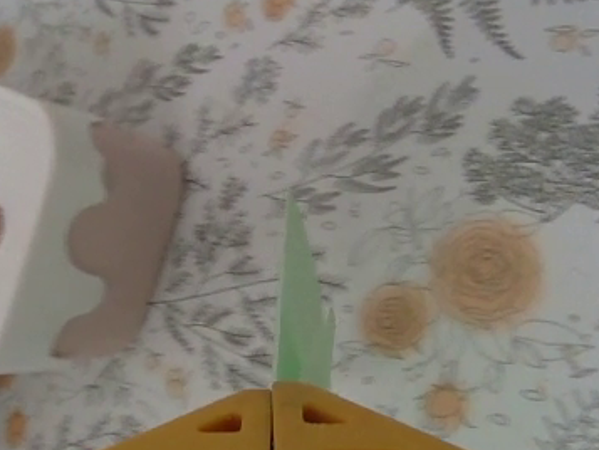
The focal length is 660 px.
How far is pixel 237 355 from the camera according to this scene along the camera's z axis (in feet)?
1.030

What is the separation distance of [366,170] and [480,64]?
6.4 centimetres

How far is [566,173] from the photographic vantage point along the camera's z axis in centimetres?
24.6

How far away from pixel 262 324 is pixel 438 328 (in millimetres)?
83

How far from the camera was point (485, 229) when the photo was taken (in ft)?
0.852

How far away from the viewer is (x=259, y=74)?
32.2 centimetres

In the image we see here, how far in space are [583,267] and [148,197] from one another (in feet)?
0.626

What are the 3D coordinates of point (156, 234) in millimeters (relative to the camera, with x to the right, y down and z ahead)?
(-72, 4, 329)

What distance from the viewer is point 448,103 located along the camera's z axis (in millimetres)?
271

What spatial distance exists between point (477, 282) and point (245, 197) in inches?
4.61

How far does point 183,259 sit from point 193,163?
0.162 ft

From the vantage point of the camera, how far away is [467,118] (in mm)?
267

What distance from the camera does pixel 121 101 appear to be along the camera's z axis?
0.371 metres

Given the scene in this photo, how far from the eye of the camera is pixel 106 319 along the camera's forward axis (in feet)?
1.042

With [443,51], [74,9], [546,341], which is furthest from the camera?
[74,9]

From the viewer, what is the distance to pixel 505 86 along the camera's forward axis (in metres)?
0.260

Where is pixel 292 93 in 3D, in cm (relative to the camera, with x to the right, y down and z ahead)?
(-0.3, -6.3, 31.1)

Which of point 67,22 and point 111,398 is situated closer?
point 111,398

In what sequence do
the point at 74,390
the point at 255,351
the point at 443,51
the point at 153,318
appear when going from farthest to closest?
the point at 74,390 > the point at 153,318 > the point at 255,351 > the point at 443,51

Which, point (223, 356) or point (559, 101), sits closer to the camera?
point (559, 101)

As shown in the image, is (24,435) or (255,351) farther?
(24,435)

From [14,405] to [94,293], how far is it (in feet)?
0.464

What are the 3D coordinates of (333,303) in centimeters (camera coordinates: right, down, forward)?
(1.4, 3.3, 29.1)
